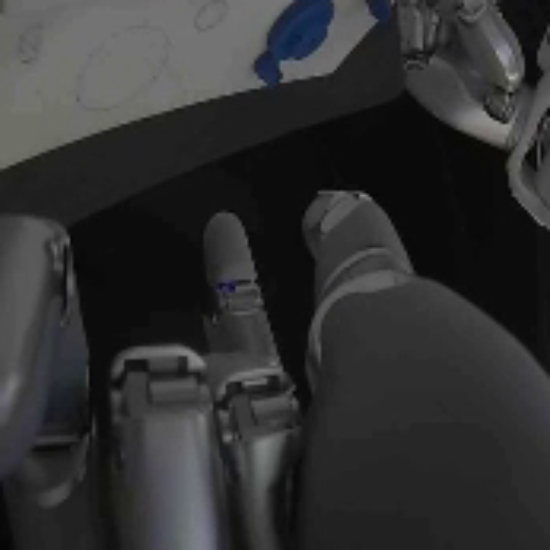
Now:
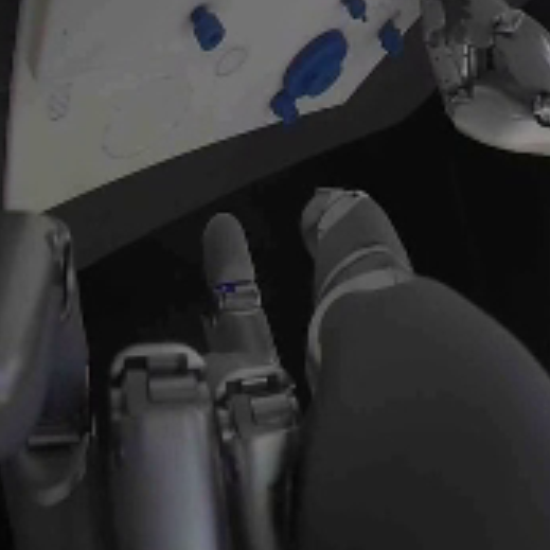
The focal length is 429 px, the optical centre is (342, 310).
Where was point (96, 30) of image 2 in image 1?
out of view
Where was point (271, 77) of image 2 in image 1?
[254, 37]
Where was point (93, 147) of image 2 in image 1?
[67, 98]
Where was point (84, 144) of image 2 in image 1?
[56, 94]
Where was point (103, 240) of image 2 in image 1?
[79, 203]
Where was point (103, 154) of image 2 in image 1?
[77, 106]
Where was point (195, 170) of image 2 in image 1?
[175, 132]
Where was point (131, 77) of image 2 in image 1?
[106, 24]
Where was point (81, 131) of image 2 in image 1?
[53, 79]
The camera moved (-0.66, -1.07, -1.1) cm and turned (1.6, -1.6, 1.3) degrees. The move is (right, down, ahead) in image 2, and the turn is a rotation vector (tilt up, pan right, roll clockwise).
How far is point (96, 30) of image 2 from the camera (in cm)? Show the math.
Same point in image 1: out of view, so can't triangulate
Estimated depth ≈ 13.9 cm
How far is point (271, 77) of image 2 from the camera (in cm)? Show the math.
Same point in image 1: (254, 37)
Lens distortion: too large to triangulate
Estimated depth ≈ 31.2 cm
